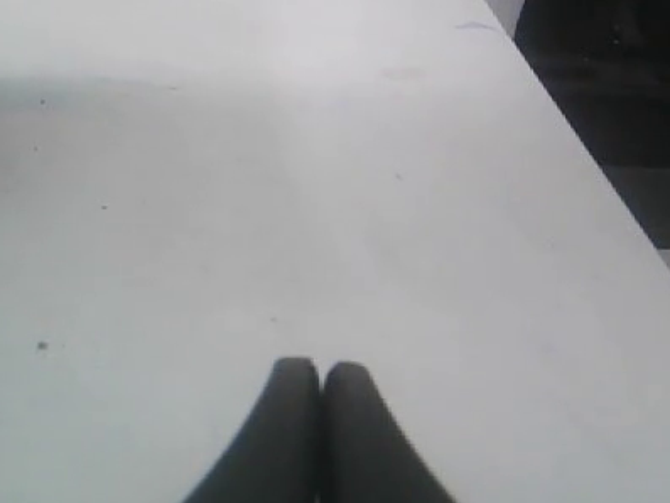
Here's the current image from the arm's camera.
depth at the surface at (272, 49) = 52.4 centimetres
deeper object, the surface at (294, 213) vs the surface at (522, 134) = the surface at (522, 134)
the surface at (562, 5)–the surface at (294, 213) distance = 238.7 centimetres
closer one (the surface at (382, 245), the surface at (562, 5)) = the surface at (382, 245)
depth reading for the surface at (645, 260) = 40.6 centimetres
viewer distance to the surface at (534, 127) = 49.1 centimetres
